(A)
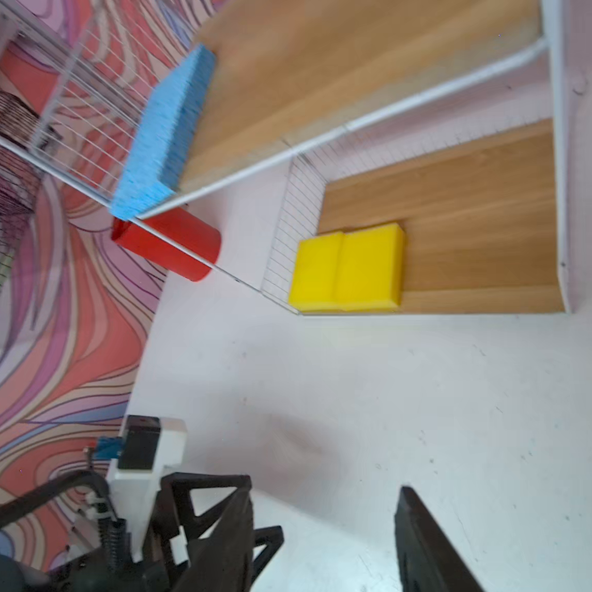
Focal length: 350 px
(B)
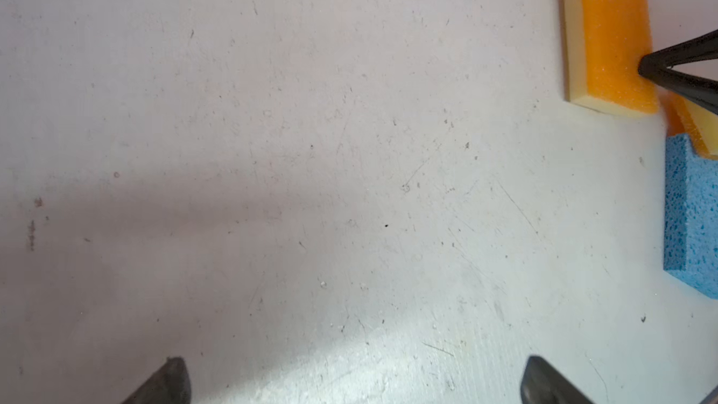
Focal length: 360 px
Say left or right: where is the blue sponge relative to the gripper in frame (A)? left
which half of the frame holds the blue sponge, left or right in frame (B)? right
